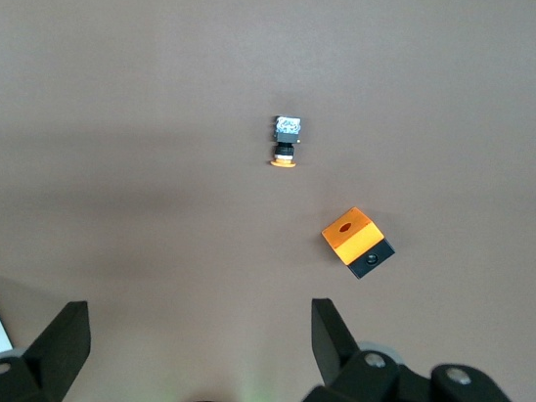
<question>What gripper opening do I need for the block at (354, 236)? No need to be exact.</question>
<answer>7 cm wide.</answer>
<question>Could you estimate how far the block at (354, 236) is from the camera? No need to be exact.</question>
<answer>Roughly 56 cm.</answer>
